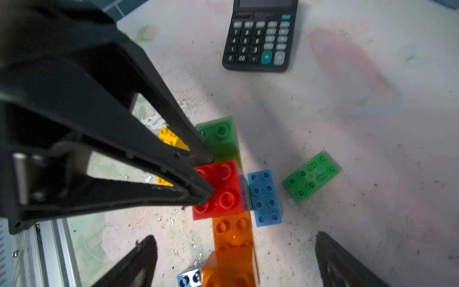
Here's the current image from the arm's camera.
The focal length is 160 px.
In this photo, which edge of the green oblong brick at (310, 176) faces toward the red brick at (223, 189): right or left?
left
Taking x as the pixel column, increasing rightward, which object would argmax over x return: the red brick at (223, 189) or the green oblong brick at (310, 176)?
the green oblong brick
Would it be accurate to say the blue oblong brick at (264, 197) is farther from the camera than the red brick at (223, 189)?
yes
